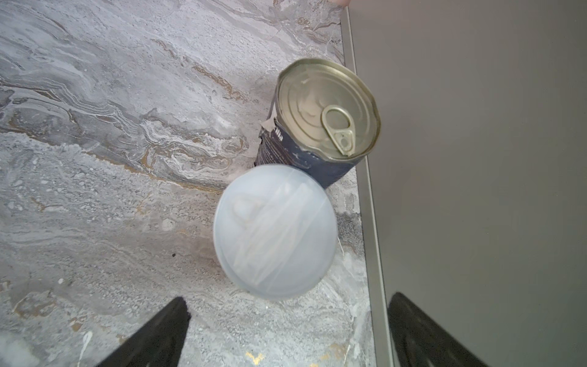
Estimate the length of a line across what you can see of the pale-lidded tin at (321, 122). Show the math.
True size ≈ 7.6 cm
Edge pixels: (306, 172), (340, 65)
Size in pixels = √((340 - 306)² + (172 - 65)²) = 112 px
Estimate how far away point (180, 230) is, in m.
0.18
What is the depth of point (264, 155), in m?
0.16
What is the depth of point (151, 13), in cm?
24.7
